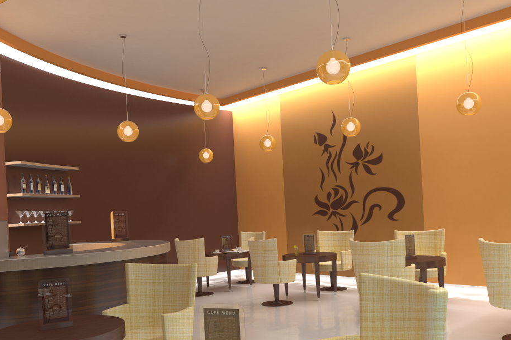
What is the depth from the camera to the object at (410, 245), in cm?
655.1
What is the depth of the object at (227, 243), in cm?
933.9
